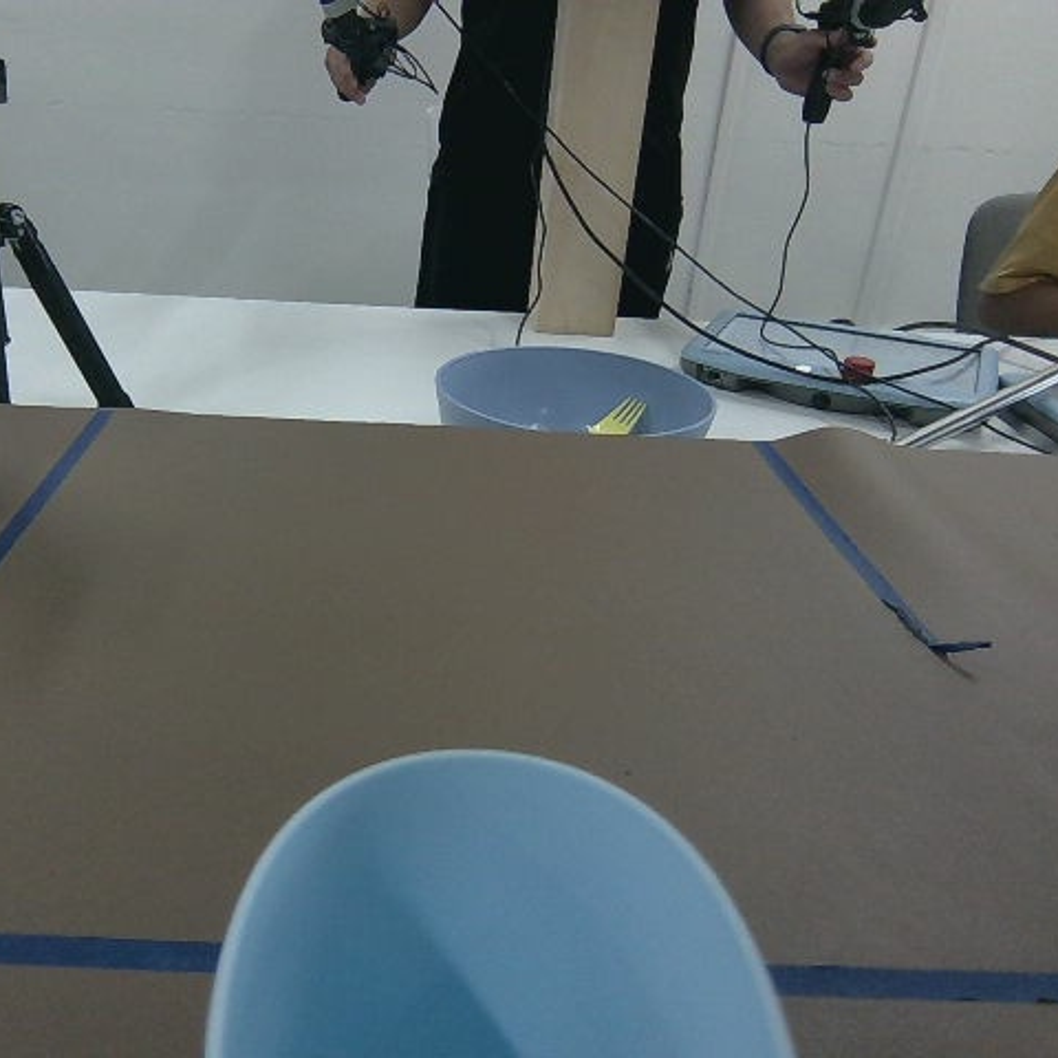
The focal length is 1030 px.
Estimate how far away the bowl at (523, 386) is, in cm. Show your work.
Real size ≈ 19.5 cm
Edge pixels: (437, 383), (710, 396)
Apparent size = √((710 - 437)² + (396 - 383)²) = 273 px
Distance from the camera = focal length · real size / apparent size = 1030 · 19.5 / 273 = 73.6 cm
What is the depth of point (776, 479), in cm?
57.5
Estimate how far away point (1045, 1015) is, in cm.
26.6
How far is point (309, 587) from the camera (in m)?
0.44
